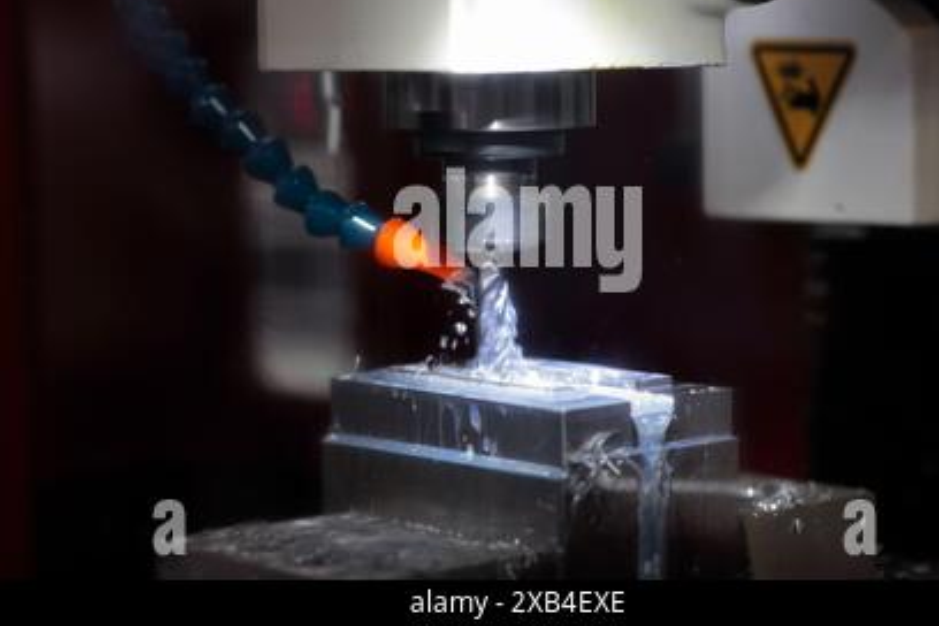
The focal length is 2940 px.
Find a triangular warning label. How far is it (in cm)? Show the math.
Position in the image: (804, 88)
Endpoints: (799, 166), (806, 42)
Size in the image = sqrt((806 - 799)^2 + (166 - 42)^2) = 124 px
Actual size: about 5.9 cm
Depth = focal length * actual size / size in the image = 2940 * 5.9 / 124 = 139.9 cm
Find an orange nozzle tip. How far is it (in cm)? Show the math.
Position in the image: (413, 252)
Endpoints: (378, 233), (459, 277)
Size in the image = sqrt((459 - 378)^2 + (277 - 233)^2) = 92 px
Actual size: about 3.7 cm
Depth = focal length * actual size / size in the image = 2940 * 3.7 / 92 = 118.2 cm
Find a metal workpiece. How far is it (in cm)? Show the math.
Position in the image: (523, 454)
Endpoints: (325, 449), (735, 459)
Size in the image = sqrt((735 - 325)^2 + (459 - 449)^2) = 410 px
Actual size: about 16.0 cm
Depth = focal length * actual size / size in the image = 2940 * 16.0 / 410 = 114.7 cm
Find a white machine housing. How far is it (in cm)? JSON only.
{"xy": [871, 125], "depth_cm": 136.0}
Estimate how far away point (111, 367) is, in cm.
132.4
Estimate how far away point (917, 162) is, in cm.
134.4
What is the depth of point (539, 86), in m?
1.137
